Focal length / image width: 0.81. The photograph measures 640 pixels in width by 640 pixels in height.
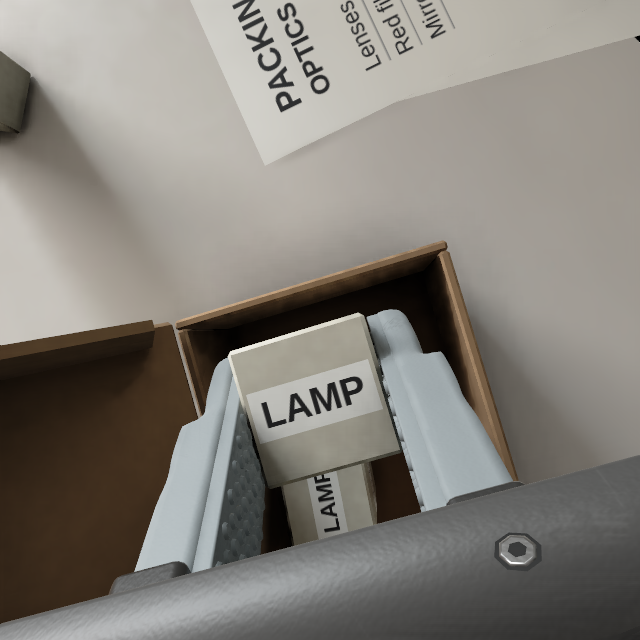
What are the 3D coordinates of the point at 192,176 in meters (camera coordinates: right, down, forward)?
(-0.068, -0.076, 0.279)

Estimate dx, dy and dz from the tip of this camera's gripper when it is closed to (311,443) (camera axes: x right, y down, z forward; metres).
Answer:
(-0.001, 0.016, -0.030)

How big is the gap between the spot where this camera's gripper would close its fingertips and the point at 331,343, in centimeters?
3.0

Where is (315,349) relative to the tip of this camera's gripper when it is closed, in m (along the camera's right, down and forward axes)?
(0.000, -0.006, -0.029)

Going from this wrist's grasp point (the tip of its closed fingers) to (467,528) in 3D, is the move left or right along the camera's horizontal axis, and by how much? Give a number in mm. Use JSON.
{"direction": "right", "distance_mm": 18}

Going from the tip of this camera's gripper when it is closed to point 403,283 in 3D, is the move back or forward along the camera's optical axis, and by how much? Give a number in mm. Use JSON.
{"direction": "forward", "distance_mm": 111}

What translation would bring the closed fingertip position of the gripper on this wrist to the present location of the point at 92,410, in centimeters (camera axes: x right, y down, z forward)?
(-7.4, 1.7, 2.0)

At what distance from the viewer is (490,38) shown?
0.868 feet

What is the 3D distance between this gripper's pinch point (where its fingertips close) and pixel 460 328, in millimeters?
72

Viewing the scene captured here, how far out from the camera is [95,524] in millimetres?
164

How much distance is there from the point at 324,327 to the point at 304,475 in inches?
1.37

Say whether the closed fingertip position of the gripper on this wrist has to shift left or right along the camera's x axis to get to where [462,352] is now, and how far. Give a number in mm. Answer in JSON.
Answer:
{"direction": "right", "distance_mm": 58}

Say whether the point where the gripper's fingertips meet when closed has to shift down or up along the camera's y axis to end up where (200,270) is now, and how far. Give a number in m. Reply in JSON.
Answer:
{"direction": "up", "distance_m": 0.039}

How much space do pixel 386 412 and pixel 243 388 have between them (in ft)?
0.112

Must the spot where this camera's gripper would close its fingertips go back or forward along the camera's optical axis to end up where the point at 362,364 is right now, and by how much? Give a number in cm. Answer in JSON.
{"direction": "back", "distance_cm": 3.1}

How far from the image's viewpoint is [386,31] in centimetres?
27.0

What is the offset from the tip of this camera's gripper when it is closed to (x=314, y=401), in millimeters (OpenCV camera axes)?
(0, 7, -30)

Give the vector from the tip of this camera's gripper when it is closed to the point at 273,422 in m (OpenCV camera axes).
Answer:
(-0.010, 0.012, -0.029)

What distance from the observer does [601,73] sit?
0.853ft

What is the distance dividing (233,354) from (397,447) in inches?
1.74
